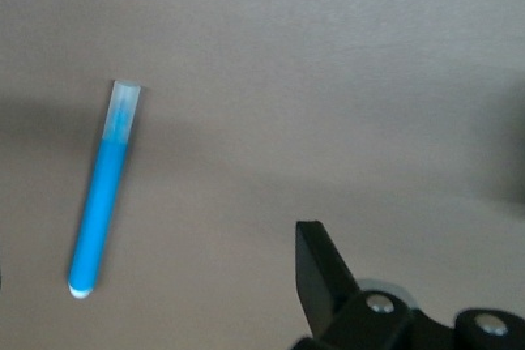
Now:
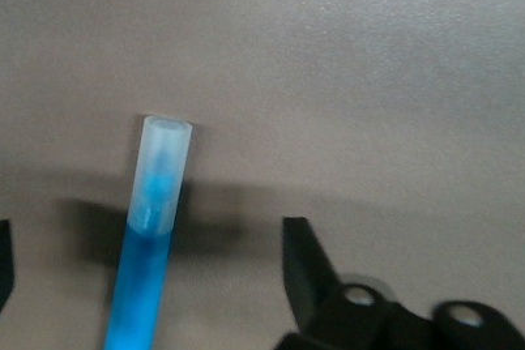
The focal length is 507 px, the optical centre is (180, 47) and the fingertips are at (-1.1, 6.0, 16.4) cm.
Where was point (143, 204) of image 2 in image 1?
[111, 127]
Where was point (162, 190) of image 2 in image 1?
[123, 120]
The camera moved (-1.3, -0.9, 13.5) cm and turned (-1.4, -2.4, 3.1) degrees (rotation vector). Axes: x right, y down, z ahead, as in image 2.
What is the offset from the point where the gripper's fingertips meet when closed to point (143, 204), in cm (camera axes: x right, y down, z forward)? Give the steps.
Same point in image 1: (111, 127)
Lens distortion: small
Corrected for the turn = (111, 127) rotated by (1.4, 2.4, -3.1) degrees = (137, 117)
Disparity in y = 117 - 204 = -87 px
Pixels from centre = 117 - 47 = 70 px
Depth = (focal length * move down - pixels from centre * move ahead) / disparity = (507 * (-0.9) - 70 * 13.5) / (-87) = (-456.3 - 945) / (-87) = -1401.3 / (-87) = 16.1 cm
Right of the camera = (x - centre x) * depth / focal length = (143 - 180) * 16.1 / 507 = -1.2 cm
Down from the camera = (y - centre y) * depth / focal length = (204 - 47) * 16.1 / 507 = 5.0 cm
From the fingertips = (right, down, depth) - fingertips = (-1.2, 5.0, 16.1) - (-1.1, 6.0, 16.4) = (-0.1, -1.0, -0.3) cm
Is that point where the fingertips would close? yes
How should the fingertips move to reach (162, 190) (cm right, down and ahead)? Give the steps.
Same point in image 1: (123, 120)
Lens distortion: small
Corrected for the turn = (123, 120) rotated by (1.4, 2.4, -3.1) degrees = (148, 110)
Disparity in y = 110 - 190 = -80 px
Pixels from centre = 110 - 47 = 63 px
Depth = (focal length * move down - pixels from centre * move ahead) / disparity = (507 * (-0.9) - 63 * 13.5) / (-80) = (-456.3 - 850.5) / (-80) = -1306.8 / (-80) = 16.3 cm
Right of the camera = (x - centre x) * depth / focal length = (162 - 180) * 16.3 / 507 = -0.6 cm
Down from the camera = (y - centre y) * depth / focal length = (190 - 47) * 16.3 / 507 = 4.6 cm
From the fingertips = (right, down, depth) - fingertips = (-0.6, 4.6, 16.3) - (-1.1, 6.0, 16.4) = (0.5, -1.4, -0.1) cm
Is that point where the fingertips would close? maybe
